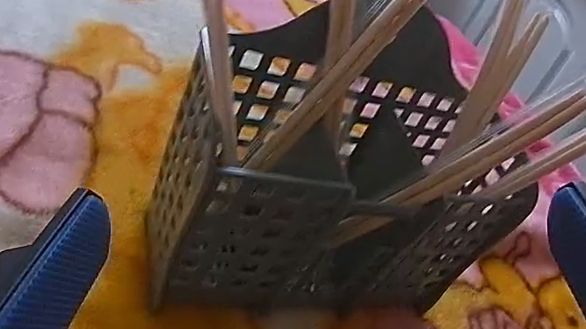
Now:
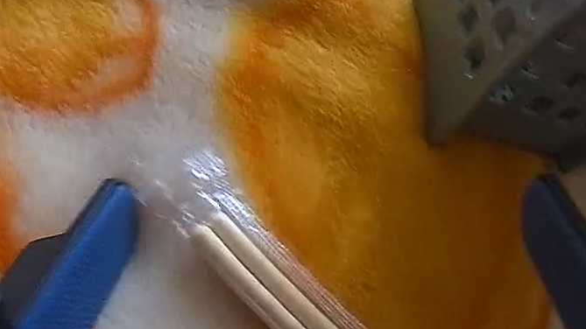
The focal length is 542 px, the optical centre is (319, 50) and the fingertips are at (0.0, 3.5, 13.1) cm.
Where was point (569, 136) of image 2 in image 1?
[249, 295]
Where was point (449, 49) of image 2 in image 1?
[155, 253]
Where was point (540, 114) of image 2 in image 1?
[218, 285]
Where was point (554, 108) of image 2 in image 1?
[225, 282]
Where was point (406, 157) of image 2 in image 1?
[133, 324]
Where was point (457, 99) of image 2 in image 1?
[156, 286]
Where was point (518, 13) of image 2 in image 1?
[169, 235]
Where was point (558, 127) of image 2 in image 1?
[236, 291]
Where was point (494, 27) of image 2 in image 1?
[164, 242]
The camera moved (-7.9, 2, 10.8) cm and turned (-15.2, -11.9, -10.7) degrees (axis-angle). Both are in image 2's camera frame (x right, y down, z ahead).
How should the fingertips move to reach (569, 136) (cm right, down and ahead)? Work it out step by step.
In image 1: (249, 295)
Lens distortion: too large to triangulate
Depth by eye ≈ 16.7 cm
Right of the camera ≈ 8.4 cm
Down from the camera ≈ 2.9 cm
Offset = (right, down, depth) − fingertips = (8.4, 2.9, 16.7) − (0.0, 3.5, 13.1) = (8.4, -0.6, 3.6) cm
If I closed now, would that point be between the fingertips? no
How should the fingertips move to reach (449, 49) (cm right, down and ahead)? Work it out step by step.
In image 1: (155, 253)
Lens distortion: too large to triangulate
Depth by eye ≈ 16.6 cm
Right of the camera = (x − centre x) × depth ÷ focal length = (449 − 319) × 16.6 ÷ 542 = 4.0 cm
Down from the camera = (y − centre y) × depth ÷ focal length = (49 − 50) × 16.6 ÷ 542 = 0.0 cm
Offset = (right, down, depth) − fingertips = (4.0, 0.0, 16.6) − (0.0, 3.5, 13.1) = (4.0, -3.5, 3.5) cm
If I closed now, would that point be between the fingertips? no
